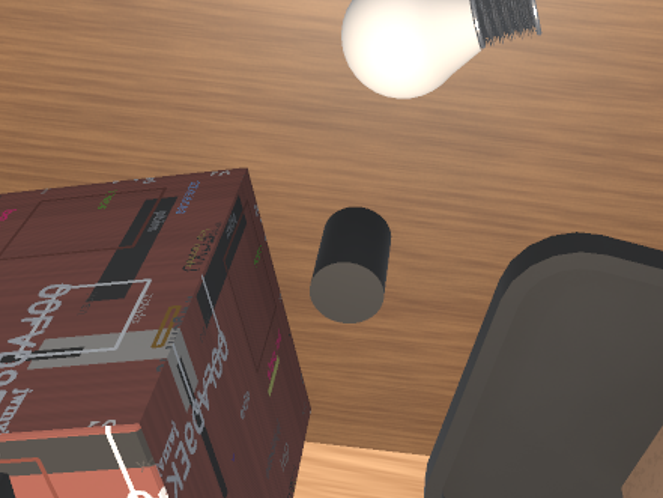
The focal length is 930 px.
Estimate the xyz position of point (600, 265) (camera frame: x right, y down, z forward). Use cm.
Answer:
(7.2, 0.4, 24.4)

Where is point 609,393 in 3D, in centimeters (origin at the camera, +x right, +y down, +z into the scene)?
(8.4, 4.4, 27.6)

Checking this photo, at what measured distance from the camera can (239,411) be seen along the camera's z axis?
22.6cm

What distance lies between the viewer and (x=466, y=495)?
306 mm

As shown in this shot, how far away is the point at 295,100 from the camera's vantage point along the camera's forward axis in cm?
24.0

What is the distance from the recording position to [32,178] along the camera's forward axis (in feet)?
0.863

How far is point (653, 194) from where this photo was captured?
242 mm

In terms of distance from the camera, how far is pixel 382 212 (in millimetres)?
255

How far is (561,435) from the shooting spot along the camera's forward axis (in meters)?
0.287

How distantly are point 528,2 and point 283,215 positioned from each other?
0.093 meters

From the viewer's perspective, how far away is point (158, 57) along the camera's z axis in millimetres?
239
